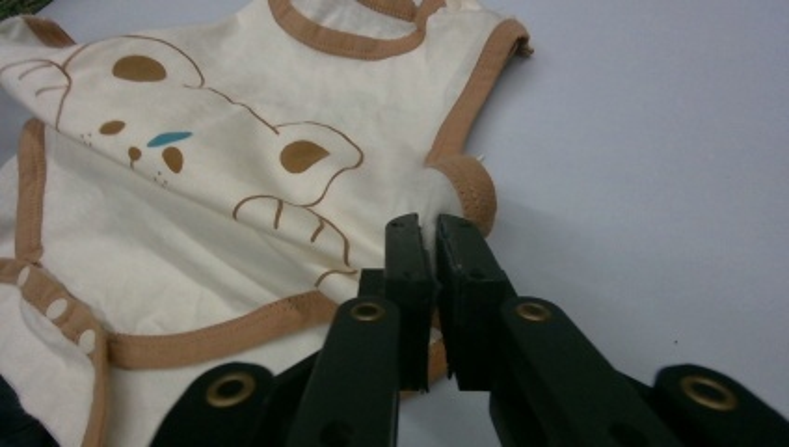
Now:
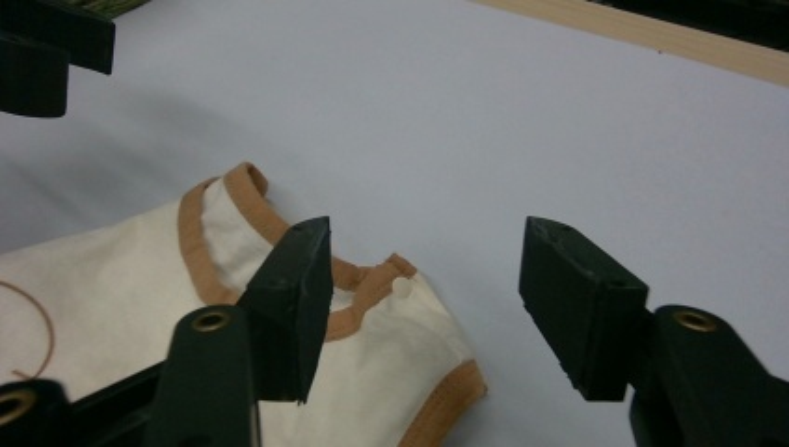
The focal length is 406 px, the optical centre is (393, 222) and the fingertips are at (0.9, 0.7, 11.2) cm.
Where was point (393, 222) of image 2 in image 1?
out of view
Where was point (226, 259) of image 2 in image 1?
[312, 14]
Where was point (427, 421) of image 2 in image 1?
[486, 63]
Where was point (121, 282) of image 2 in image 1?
[237, 48]
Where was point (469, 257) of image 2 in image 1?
out of view
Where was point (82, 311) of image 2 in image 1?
[216, 64]
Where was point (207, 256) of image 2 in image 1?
[296, 12]
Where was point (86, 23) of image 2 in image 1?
out of view
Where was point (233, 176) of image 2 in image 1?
out of view
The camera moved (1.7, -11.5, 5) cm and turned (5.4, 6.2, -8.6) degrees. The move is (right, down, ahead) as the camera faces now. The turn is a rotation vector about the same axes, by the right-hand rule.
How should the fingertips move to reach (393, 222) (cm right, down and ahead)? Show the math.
Match in image 1: out of view, so can't triangulate
Estimated depth ≈ 20.3 cm
Right of the camera = (x - centre x) × depth / focal length = (393 - 393) × 20.3 / 406 = 0.0 cm
Down from the camera = (y - centre y) × depth / focal length = (222 - 222) × 20.3 / 406 = 0.0 cm
Offset = (right, down, depth) - fingertips = (0.0, 0.0, 20.3) - (0.9, 0.7, 11.2) = (-0.9, -0.7, 9.1) cm
Is that point where the fingertips would close? no
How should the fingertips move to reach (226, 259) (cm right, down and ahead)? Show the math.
Match in image 1: (312, 14)
Lens distortion: small
With the camera's turn undone = (312, 14) rotated by (-5.4, -6.2, 8.6) degrees = (299, 43)
Shift in y = 43 - 259 = -216 px
Pixels from centre = 43 - 222 = -179 px
Depth = (focal length × move down - pixels from centre × move ahead) / shift = (406 × (-11.5) - (-179) × 5) / (-216) = (-4669 - (-895)) / (-216) = -3774 / (-216) = 17.5 cm
Right of the camera = (x - centre x) × depth / focal length = (226 - 393) × 17.5 / 406 = -7.2 cm
Down from the camera = (y - centre y) × depth / focal length = (259 - 222) × 17.5 / 406 = 1.6 cm
Offset = (right, down, depth) - fingertips = (-7.2, 1.6, 17.5) - (0.9, 0.7, 11.2) = (-8.1, 0.9, 6.3) cm
Is that point where the fingertips would close? no
